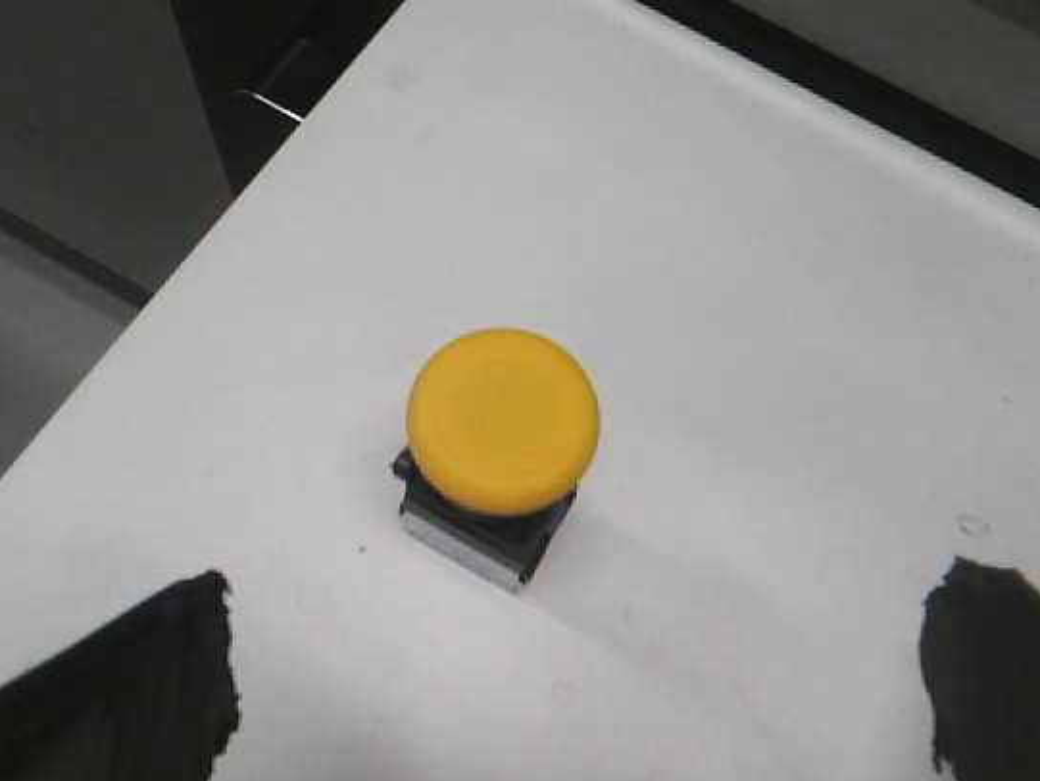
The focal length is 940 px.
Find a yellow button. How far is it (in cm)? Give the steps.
Position in the image: (502, 408)
Edge pixels: (408, 422), (598, 422)
Apparent size = 598 - 408 = 190 px
Physical size ≈ 3.7 cm
Depth = focal length · physical size / apparent size = 940 · 3.7 / 190 = 18.3 cm
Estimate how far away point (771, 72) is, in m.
0.327
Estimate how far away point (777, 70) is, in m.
0.328
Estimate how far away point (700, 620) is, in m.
0.250
